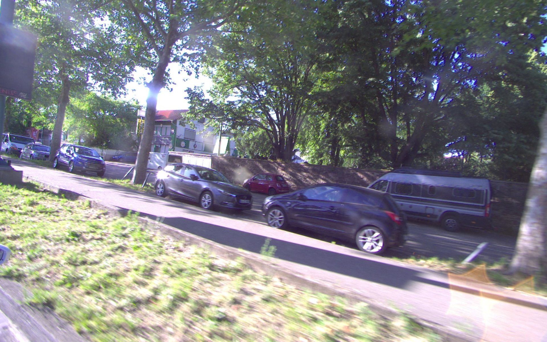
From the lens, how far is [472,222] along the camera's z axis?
1265 centimetres

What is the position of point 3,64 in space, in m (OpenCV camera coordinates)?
(-7.77, -3.16, 8.06)

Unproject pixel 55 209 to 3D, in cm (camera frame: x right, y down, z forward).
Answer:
(-457, 63, 587)

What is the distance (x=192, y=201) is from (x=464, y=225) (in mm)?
12143

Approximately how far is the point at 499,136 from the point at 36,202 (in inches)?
766

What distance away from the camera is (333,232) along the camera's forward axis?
6.75 metres

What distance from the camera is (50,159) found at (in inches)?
746

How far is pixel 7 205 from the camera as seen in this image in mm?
5755

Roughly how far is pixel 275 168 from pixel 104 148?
1307 inches

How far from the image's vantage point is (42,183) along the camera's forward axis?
836 cm

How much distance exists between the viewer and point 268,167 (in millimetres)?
22488

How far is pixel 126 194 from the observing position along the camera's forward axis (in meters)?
9.13

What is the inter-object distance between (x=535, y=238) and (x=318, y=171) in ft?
50.0

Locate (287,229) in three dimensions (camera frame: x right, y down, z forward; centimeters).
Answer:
(36, 141, 808)

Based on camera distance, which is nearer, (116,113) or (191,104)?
(191,104)

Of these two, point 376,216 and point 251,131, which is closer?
point 376,216

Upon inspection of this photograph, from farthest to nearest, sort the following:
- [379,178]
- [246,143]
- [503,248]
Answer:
[246,143] > [379,178] > [503,248]

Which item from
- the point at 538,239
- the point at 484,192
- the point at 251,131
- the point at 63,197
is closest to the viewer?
the point at 538,239

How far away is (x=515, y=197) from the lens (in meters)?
13.7

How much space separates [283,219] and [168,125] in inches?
1552

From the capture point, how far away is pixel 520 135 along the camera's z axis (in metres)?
15.2

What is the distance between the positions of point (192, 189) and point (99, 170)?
10331 millimetres
